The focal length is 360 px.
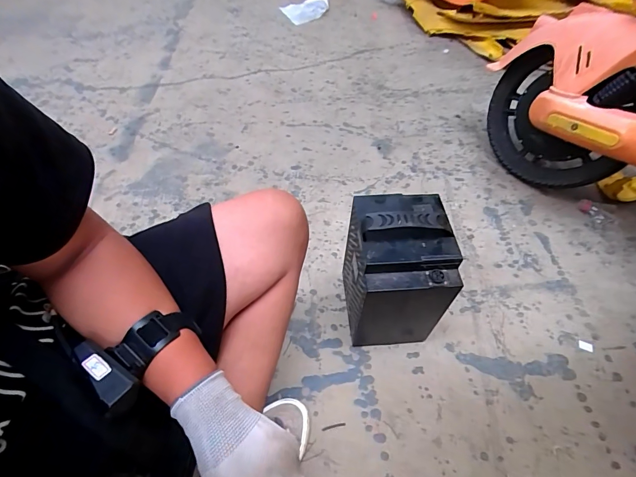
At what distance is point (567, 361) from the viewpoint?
74.2 cm

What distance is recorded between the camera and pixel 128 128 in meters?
1.12

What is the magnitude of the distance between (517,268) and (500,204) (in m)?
0.20

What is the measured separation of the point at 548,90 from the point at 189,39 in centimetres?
126.5

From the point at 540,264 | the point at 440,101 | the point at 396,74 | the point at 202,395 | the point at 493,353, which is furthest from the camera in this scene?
the point at 396,74

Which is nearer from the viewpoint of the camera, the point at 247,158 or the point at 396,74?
the point at 247,158

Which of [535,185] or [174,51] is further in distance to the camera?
[174,51]

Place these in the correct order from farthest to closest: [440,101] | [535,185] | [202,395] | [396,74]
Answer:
1. [396,74]
2. [440,101]
3. [535,185]
4. [202,395]

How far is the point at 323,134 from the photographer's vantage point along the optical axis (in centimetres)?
114.2

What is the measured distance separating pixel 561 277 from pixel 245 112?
3.383 feet

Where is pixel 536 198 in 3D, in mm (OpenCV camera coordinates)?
(618, -112, 1018)

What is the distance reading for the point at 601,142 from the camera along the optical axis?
0.81 metres

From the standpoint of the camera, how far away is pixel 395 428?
661mm

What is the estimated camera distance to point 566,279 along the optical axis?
862 mm

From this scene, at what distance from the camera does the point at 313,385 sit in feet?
2.31

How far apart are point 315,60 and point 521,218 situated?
955 millimetres

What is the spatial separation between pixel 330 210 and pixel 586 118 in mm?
634

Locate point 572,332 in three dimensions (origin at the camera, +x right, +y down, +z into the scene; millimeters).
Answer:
(551, 203, 782)

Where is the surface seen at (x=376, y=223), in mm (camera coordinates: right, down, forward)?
(91, -23, 559)

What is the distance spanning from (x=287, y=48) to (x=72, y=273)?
4.419ft

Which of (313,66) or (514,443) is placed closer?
(514,443)

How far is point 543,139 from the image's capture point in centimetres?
96.9

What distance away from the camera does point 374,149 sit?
1123 mm
